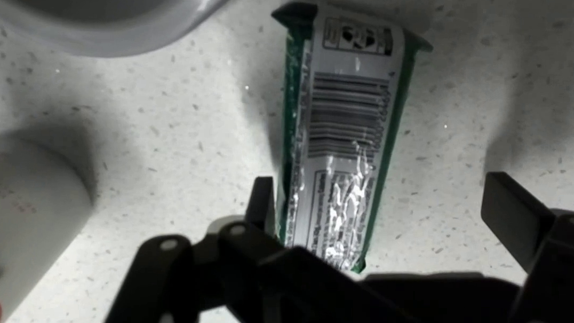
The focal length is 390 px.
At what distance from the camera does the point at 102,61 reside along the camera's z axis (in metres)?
0.157

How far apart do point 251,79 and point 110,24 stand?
5.2 centimetres

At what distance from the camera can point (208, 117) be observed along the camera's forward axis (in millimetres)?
165

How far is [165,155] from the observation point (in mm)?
177

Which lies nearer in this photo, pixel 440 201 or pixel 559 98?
pixel 559 98

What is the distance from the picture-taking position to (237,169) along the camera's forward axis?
0.581 ft

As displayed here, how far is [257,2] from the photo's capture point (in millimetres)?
139

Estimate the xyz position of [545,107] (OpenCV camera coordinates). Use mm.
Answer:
(102, -21, 148)

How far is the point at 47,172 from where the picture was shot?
0.166m

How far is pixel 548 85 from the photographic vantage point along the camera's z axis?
14.4 cm

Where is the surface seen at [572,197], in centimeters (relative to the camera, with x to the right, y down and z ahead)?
(12.6, 1.6, 16.8)

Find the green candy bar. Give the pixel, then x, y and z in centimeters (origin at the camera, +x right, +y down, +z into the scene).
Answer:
[342,133], at (2.0, -1.0, 13.8)

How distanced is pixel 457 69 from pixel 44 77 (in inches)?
6.50

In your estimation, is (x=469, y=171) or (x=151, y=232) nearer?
(x=469, y=171)

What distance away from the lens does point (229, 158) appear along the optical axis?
0.174 m

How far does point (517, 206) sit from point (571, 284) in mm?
57

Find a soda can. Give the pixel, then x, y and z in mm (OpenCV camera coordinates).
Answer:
[19,220], at (-97, 21, 148)

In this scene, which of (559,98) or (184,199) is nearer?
(559,98)

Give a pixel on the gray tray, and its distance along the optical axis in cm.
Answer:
(120, 27), 13.2 cm

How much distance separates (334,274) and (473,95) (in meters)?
0.102
